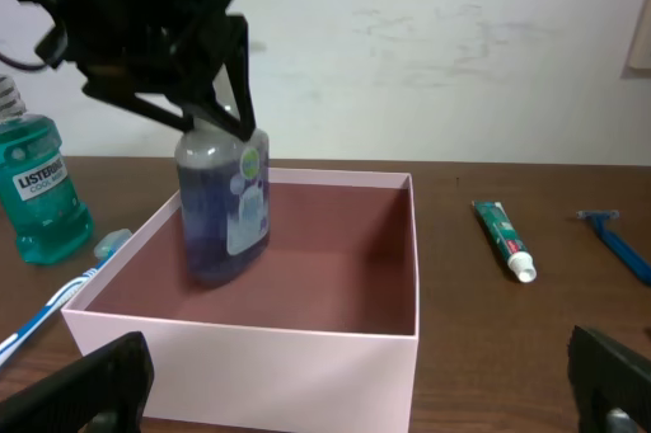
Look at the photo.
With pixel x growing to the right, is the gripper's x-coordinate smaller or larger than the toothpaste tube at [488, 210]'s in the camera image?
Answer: smaller
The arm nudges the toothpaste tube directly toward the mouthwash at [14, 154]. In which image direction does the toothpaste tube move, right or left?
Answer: left
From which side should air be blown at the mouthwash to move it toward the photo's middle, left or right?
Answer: left
